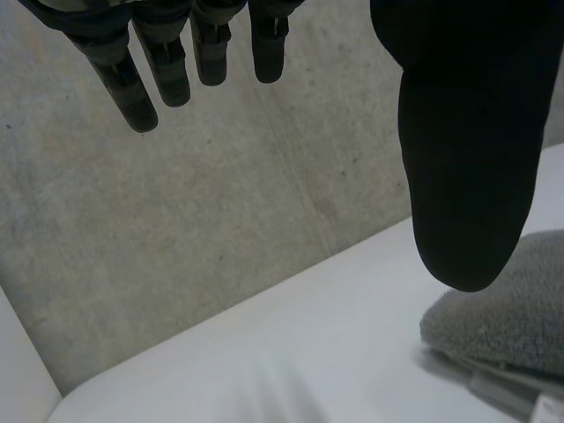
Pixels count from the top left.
In the depth comparison of the spot at (104, 209) and the spot at (334, 71), the closer one is the spot at (104, 209).
From the viewpoint of this photo, the spot at (115, 350) is 65 cm away.
Relative to the camera, the spot at (241, 29) sits at a depth of 69 cm.
The actual distance between the spot at (334, 71) and the spot at (115, 350) is close to 71 cm.
The spot at (124, 344) sits 65 cm from the camera.
The spot at (115, 352) appears at a camera distance of 65 cm.
Measured point to point, the spot at (25, 189) and the spot at (124, 344) are 33 cm apart.
The Euclidean distance from the spot at (104, 209) to the spot at (241, 29) measures 44 cm.
